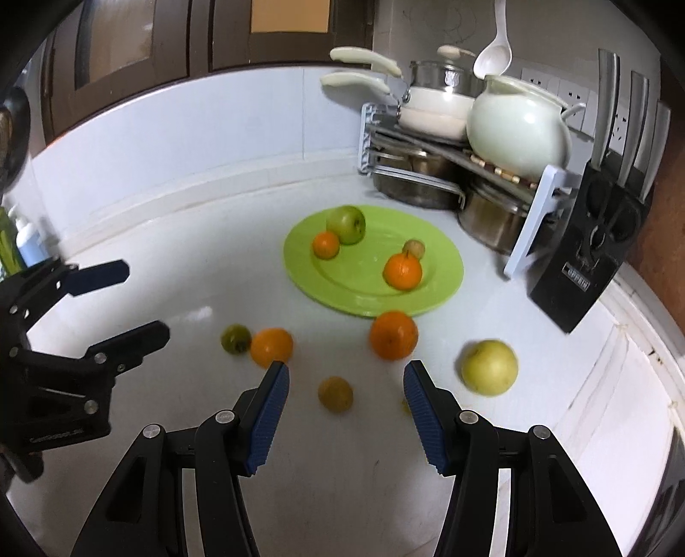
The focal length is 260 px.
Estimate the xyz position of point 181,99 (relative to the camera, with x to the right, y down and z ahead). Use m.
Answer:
(-0.288, -0.341, 0.297)

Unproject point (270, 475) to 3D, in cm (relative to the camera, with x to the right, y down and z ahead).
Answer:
(-5.4, 13.0, 15.1)

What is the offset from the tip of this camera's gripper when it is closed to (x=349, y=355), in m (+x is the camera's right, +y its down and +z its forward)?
(0.002, 0.018, 0.102)

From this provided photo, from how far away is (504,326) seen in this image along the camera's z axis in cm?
26.2

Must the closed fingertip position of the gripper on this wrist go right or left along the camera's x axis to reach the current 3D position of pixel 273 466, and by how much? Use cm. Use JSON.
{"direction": "left", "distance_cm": 5.4}

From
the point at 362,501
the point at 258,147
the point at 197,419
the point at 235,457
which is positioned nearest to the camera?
the point at 235,457

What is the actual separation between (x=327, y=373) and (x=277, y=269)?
0.490ft

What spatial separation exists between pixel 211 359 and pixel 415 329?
18.5 centimetres

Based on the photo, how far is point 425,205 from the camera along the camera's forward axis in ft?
1.46

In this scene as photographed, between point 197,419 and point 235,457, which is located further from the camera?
point 197,419

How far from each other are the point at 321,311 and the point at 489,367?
168mm

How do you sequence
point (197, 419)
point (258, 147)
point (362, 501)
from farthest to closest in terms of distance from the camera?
point (258, 147)
point (197, 419)
point (362, 501)

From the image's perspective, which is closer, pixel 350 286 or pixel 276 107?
pixel 350 286

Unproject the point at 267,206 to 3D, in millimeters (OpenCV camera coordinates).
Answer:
(-137, -153, 427)

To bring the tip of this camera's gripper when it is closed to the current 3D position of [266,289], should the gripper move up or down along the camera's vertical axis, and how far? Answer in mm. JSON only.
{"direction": "up", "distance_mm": 42}

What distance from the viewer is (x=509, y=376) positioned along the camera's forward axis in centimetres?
17.5

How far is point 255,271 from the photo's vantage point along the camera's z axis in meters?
0.30

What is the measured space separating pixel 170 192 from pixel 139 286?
0.23 m

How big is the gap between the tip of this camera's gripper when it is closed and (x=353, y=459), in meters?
0.09

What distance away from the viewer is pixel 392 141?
38.7 cm

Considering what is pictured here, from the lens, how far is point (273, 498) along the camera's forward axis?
0.456 ft

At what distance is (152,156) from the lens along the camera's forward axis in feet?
1.11

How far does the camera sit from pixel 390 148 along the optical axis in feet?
1.28

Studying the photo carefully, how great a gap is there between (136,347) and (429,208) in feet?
1.54

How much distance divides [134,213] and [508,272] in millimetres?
641

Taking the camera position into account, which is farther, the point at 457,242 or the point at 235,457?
the point at 457,242

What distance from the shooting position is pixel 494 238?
358mm
